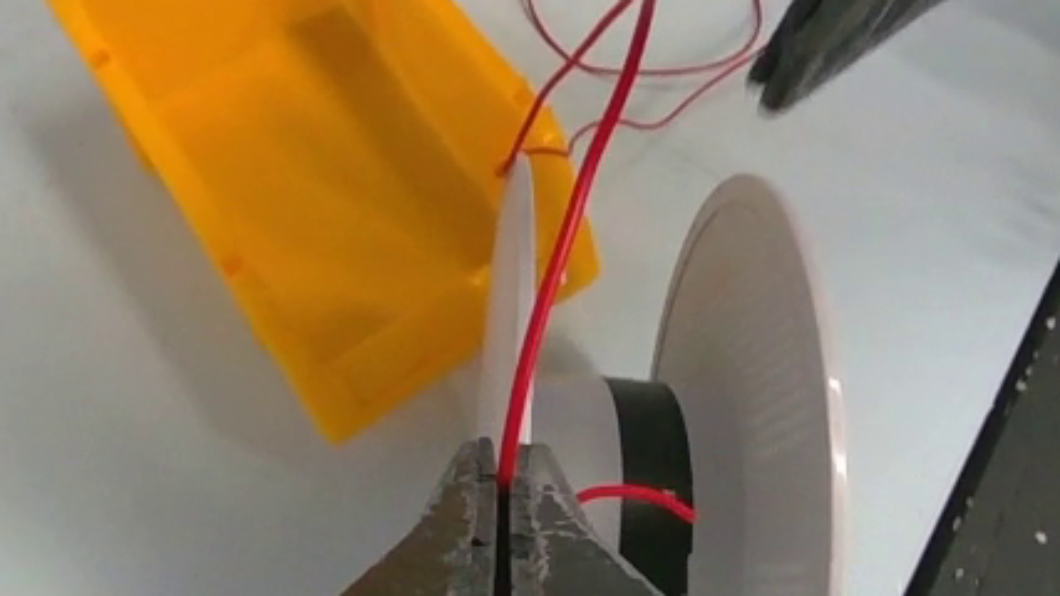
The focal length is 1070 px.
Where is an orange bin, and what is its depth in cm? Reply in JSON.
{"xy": [316, 100], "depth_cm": 44.2}
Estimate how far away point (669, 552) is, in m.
0.26
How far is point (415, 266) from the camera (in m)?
0.42
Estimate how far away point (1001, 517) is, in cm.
41.3
